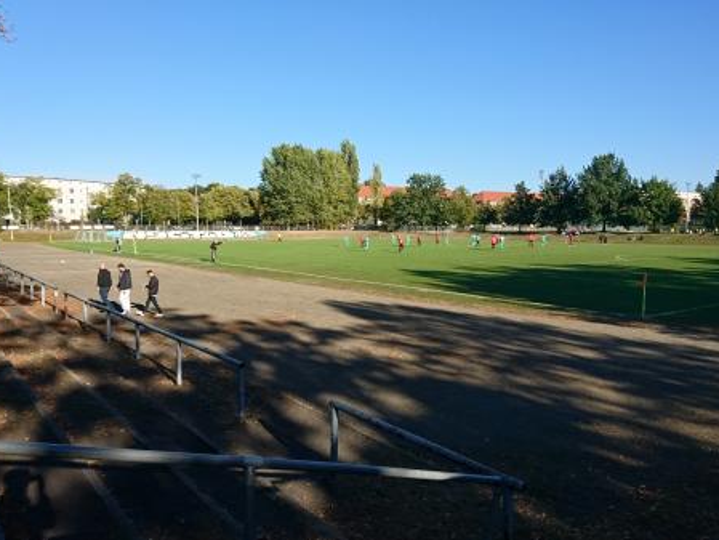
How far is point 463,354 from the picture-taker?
13.9 meters

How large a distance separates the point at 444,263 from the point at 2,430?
36.4m

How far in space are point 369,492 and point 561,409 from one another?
4528 mm

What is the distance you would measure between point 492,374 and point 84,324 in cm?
1096

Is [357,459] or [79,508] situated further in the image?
[357,459]

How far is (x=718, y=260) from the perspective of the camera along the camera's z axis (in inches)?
1898

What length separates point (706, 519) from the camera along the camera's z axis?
6107 millimetres

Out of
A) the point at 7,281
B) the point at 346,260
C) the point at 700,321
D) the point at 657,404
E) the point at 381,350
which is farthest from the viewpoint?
the point at 346,260

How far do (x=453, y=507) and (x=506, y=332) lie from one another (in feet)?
35.6

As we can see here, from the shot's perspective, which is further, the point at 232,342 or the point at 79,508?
the point at 232,342

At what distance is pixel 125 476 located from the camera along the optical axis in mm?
6651

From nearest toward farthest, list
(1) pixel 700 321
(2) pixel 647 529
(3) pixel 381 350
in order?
1. (2) pixel 647 529
2. (3) pixel 381 350
3. (1) pixel 700 321

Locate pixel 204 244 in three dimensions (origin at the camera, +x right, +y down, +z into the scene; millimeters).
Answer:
(-17714, -2922, 71432)

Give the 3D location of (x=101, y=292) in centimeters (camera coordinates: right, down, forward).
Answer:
(-833, 72, 2022)

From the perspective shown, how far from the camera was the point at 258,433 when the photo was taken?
8479 millimetres

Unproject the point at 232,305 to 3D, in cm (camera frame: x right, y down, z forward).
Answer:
(-443, 123, 2195)

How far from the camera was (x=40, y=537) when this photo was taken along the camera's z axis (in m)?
5.36

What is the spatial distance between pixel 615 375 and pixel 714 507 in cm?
586

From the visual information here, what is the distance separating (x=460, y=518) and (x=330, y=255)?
46.7 meters

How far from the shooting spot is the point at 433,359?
13.4 meters

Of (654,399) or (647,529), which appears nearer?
(647,529)

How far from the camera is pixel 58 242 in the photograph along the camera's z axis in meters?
77.4

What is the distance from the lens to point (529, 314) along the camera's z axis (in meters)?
20.2
